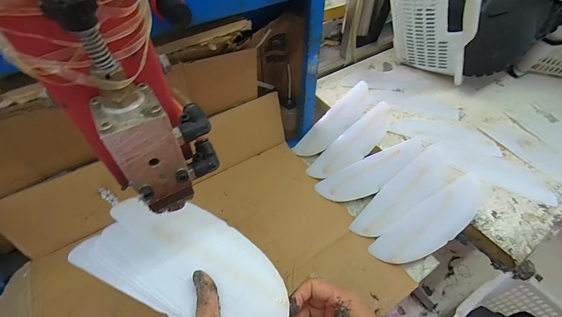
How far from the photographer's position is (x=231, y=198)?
1.841ft

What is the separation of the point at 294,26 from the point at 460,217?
45.5 cm

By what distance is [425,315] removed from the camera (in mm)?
1014

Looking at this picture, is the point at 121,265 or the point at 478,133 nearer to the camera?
the point at 121,265

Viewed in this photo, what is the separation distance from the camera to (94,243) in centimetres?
27.6

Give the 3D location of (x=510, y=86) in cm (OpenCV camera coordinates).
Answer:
(58.5, -18.3, 69.7)

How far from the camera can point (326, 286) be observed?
305 mm

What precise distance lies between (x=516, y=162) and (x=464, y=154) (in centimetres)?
10.3

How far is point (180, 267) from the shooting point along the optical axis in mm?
287

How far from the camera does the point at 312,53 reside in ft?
1.648

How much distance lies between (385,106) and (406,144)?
9.8 centimetres

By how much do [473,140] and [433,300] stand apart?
0.712m

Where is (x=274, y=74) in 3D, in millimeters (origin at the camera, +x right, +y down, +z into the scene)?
(-15, -191, 619)

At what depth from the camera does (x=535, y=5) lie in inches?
23.30

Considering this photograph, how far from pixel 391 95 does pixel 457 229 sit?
0.347 m

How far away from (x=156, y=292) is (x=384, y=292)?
341 millimetres

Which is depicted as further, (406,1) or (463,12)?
(406,1)

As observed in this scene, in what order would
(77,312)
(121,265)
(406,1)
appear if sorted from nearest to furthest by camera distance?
(121,265) → (77,312) → (406,1)

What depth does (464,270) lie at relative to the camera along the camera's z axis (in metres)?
1.114

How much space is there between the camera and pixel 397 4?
64.5 centimetres

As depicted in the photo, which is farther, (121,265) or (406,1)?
(406,1)

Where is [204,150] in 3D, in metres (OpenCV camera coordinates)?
(-0.060, -0.006, 0.215)

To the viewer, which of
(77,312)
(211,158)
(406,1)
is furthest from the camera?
(406,1)
